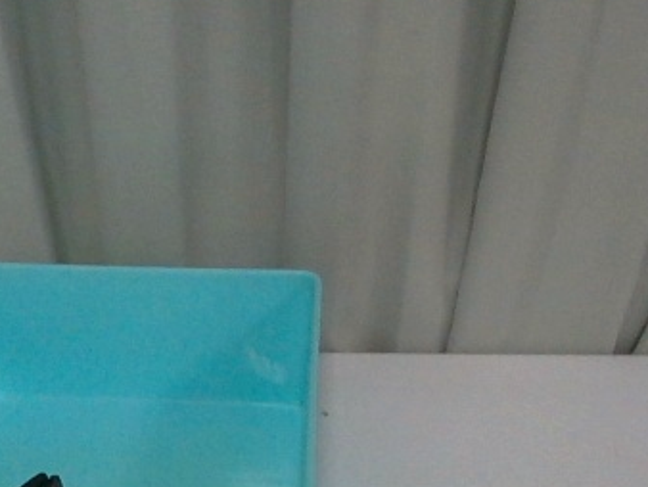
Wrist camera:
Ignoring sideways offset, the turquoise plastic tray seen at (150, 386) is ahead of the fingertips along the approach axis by 35.7 centimeters.
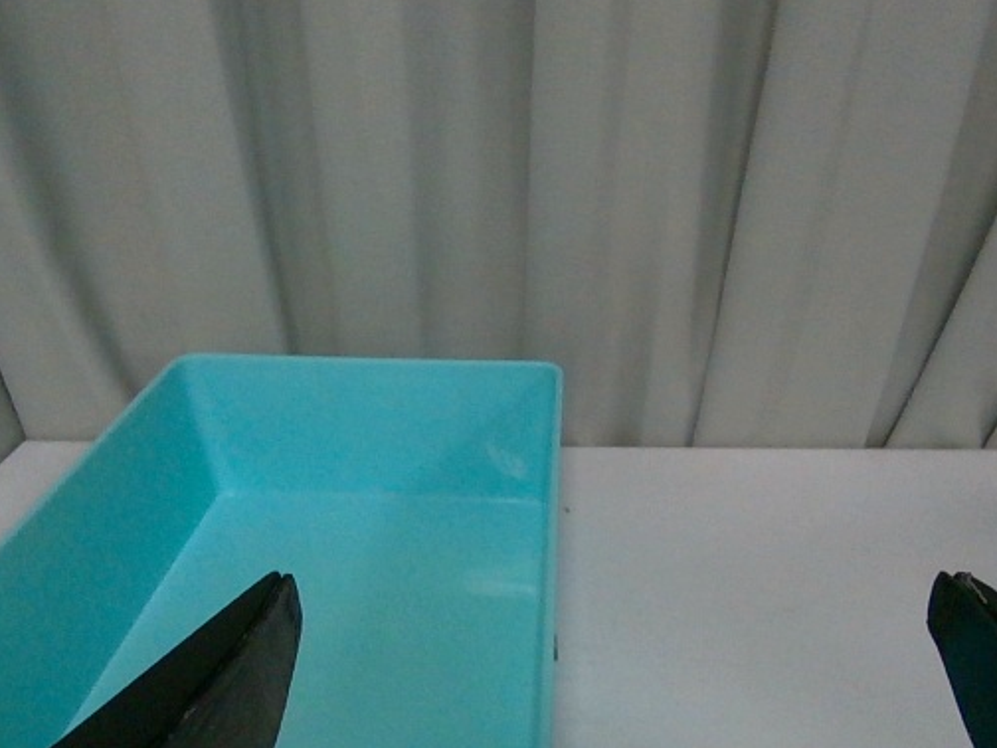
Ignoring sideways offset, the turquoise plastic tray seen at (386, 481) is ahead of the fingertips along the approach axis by 35.7 centimeters.
